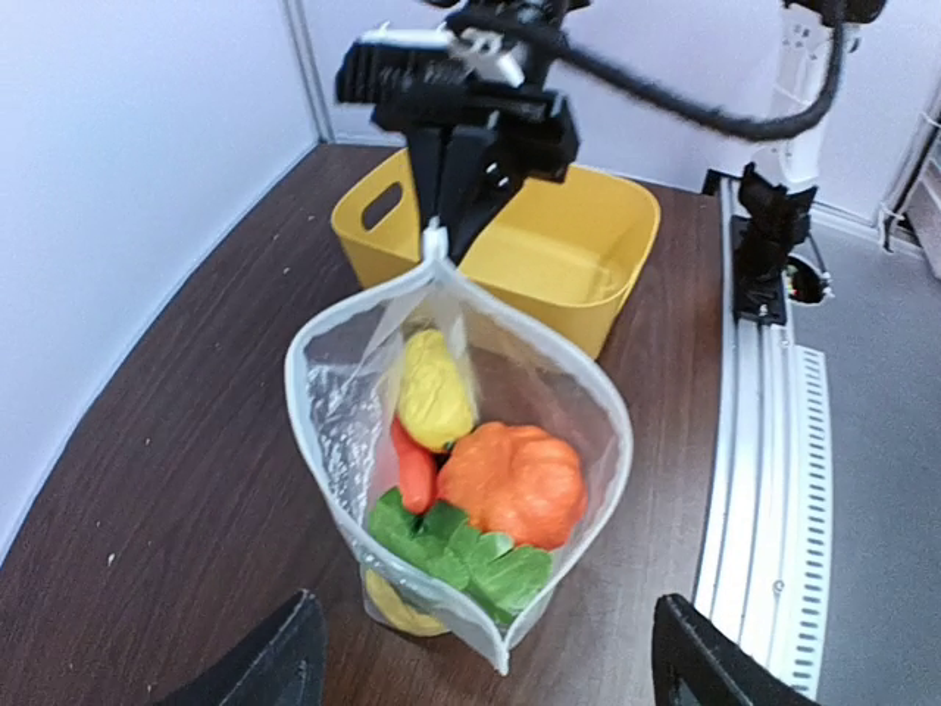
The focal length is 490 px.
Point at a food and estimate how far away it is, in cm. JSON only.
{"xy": [510, 477], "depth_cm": 23.4}
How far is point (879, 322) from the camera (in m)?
0.502
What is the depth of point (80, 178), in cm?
43.4
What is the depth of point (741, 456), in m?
0.418
